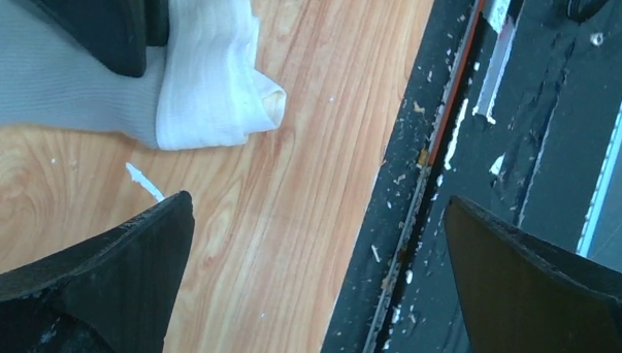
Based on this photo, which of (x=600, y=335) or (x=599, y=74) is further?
(x=599, y=74)

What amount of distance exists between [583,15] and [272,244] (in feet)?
0.760

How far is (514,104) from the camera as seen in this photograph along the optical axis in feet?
0.878

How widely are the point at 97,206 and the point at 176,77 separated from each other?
7.2cm

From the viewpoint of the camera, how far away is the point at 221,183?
222 mm

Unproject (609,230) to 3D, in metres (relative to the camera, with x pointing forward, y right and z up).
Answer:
(0.301, 0.205, -0.037)

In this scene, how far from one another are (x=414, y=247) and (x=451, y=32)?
134mm

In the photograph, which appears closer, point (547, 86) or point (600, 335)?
point (600, 335)

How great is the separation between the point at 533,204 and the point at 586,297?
22.6cm

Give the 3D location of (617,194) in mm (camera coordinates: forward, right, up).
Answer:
(299, 210, -12)

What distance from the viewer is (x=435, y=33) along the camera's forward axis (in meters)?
0.269

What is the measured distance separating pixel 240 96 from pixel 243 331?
124 millimetres

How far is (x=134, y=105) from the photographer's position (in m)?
0.190

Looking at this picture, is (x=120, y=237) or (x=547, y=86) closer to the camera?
(x=120, y=237)

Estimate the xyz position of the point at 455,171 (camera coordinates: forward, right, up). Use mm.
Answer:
(262, 85, 3)

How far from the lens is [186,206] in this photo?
14.6cm

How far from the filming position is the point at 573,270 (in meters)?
0.087

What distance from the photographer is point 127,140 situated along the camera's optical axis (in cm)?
20.7

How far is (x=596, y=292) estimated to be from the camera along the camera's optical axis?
74 mm

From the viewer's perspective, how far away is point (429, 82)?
271mm

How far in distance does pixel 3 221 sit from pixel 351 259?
0.177m

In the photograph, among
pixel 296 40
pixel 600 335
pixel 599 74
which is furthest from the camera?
pixel 599 74

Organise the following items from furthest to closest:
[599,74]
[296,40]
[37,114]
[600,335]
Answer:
[599,74], [296,40], [37,114], [600,335]
